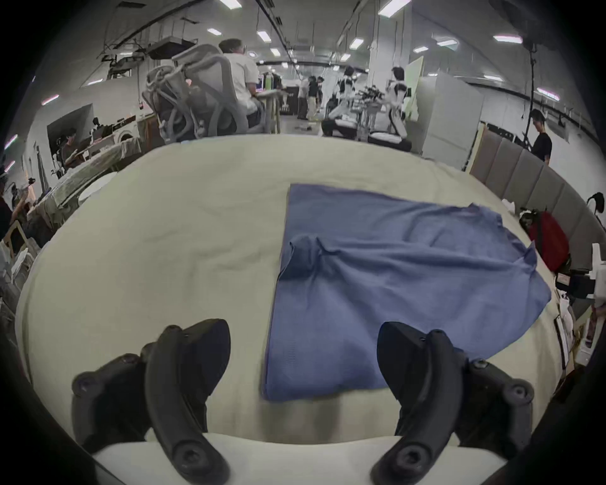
The direct distance between the surface at (268, 169) and the surface at (233, 110) works out to 77.8 centimetres.
Comparing the surface at (389, 164) and the surface at (341, 197), the smaller distance from the camera belongs to the surface at (341, 197).
The surface at (268, 169) sits deeper in the scene than the surface at (303, 360), by 27.6 centimetres.
Along the optical axis, the surface at (233, 110) is offset behind the surface at (275, 341) by 66.9 centimetres.
The distance of the surface at (341, 197) from the surface at (363, 122) is about 378.8 centimetres.
